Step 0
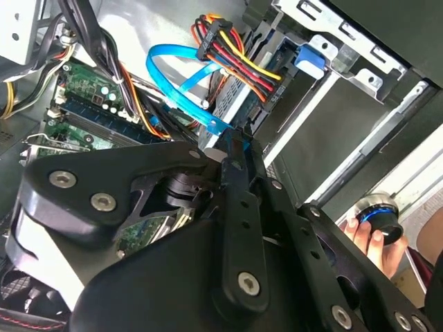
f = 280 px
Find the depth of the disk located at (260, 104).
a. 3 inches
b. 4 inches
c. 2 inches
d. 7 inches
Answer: d
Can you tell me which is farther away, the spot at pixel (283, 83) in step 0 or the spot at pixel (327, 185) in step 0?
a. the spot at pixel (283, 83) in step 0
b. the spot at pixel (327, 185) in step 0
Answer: b
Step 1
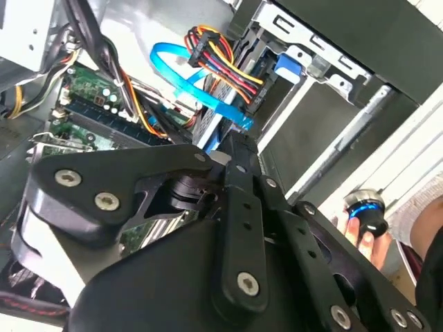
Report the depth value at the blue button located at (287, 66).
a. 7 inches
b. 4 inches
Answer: a
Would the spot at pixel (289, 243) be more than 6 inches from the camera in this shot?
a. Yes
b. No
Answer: b
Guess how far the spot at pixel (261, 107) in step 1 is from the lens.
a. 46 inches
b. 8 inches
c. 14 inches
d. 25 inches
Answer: b
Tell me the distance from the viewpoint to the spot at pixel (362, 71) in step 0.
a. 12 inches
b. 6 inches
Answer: b
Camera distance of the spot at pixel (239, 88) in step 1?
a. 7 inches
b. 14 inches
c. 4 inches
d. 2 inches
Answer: a
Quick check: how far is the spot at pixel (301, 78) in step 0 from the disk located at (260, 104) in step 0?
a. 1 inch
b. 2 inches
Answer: a
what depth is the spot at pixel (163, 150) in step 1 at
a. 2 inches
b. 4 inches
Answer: b
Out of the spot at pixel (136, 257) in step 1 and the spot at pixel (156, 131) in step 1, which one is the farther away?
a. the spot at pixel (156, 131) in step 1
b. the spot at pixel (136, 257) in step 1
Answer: a
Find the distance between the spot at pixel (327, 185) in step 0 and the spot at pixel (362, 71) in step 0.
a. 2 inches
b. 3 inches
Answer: b
